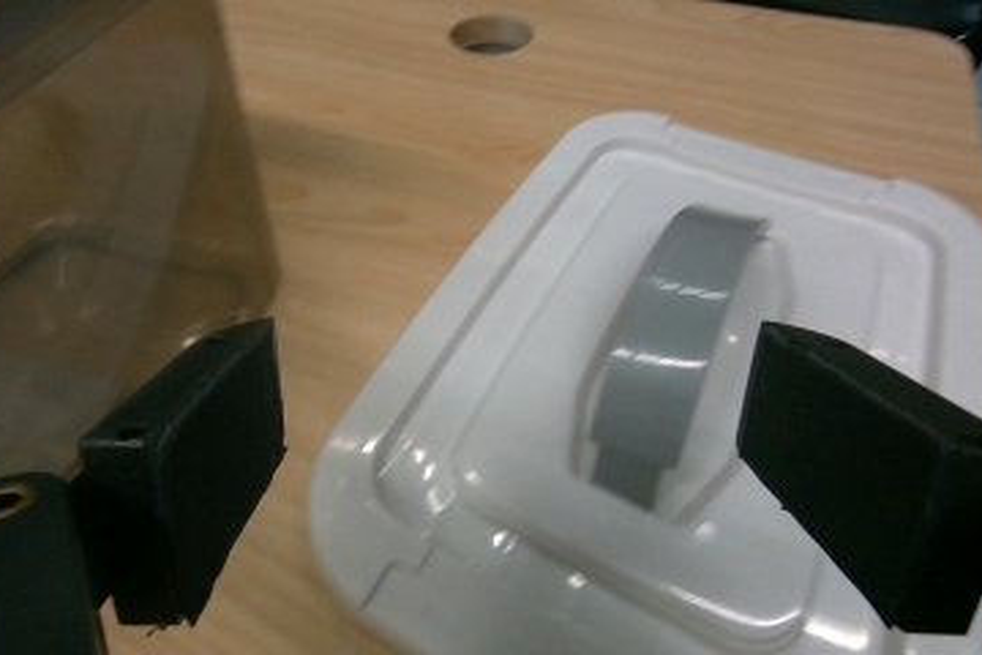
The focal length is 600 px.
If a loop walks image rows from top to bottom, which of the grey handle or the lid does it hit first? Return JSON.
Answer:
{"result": "the grey handle"}
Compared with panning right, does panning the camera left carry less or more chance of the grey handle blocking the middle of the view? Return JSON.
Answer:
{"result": "less"}
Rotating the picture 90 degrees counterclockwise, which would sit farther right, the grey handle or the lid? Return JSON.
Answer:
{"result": "the lid"}
